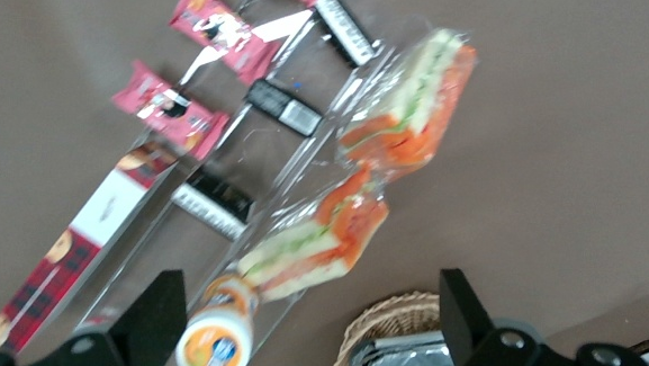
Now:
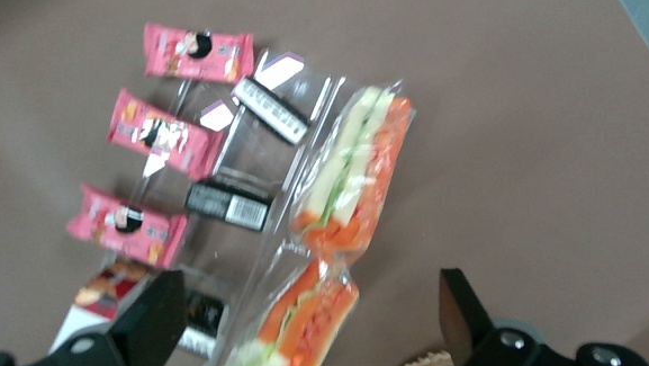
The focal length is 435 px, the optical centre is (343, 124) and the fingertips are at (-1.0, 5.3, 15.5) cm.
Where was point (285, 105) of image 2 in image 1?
[359, 27]
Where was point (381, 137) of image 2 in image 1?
[451, 74]
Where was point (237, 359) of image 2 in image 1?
[280, 237]
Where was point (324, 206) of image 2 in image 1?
[402, 115]
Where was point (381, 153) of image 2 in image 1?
[449, 87]
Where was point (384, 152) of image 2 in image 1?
[451, 86]
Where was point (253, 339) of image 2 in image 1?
[307, 219]
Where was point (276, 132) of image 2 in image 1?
[343, 50]
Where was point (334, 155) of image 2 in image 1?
[410, 77]
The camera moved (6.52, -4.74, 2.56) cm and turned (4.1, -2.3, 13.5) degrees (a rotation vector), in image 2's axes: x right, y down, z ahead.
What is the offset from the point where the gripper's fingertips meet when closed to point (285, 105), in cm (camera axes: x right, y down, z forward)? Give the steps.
In image 1: (359, 27)
Lens distortion: small
Without the rotation = (359, 27) rotated by (-4.1, 2.3, -13.5) degrees = (357, 56)
Parallax in x = 357 - 285 = 72 px
Pixels from centre = 357 - 343 = 14 px
Depth = (focal length * move right - pixels from centre * move ahead) / parallax = (435 * 6.52 - 14 * 2.56) / 72 = (2836.2 - 35.84) / 72 = 2800.36 / 72 = 38.9 cm
Right of the camera = (x - centre x) * depth / focal length = (285 - 343) * 38.9 / 435 = -5.2 cm
Down from the camera = (y - centre y) * depth / focal length = (105 - 124) * 38.9 / 435 = -1.7 cm
From the fingertips = (right, down, depth) - fingertips = (-5.2, -1.7, 38.9) - (-1.0, 5.3, 15.5) = (-4.2, -7.0, 23.4) cm
Would closing now pinch that exact spot? no
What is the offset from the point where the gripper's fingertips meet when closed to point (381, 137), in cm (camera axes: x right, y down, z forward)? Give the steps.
In image 1: (451, 74)
Lens distortion: small
Without the rotation = (451, 74) rotated by (-4.1, 2.3, -13.5) degrees = (458, 79)
Parallax in x = 458 - 381 = 77 px
Pixels from centre = 458 - 343 = 115 px
Depth = (focal length * move right - pixels from centre * move ahead) / parallax = (435 * 6.52 - 115 * 2.56) / 77 = (2836.2 - 294.4) / 77 = 2541.8 / 77 = 33.0 cm
Right of the camera = (x - centre x) * depth / focal length = (381 - 343) * 33.0 / 435 = 2.9 cm
Down from the camera = (y - centre y) * depth / focal length = (137 - 124) * 33.0 / 435 = 1.0 cm
From the fingertips = (right, down, depth) - fingertips = (2.9, 1.0, 33.0) - (-1.0, 5.3, 15.5) = (3.9, -4.3, 17.5) cm
Would closing now pinch that exact spot? no
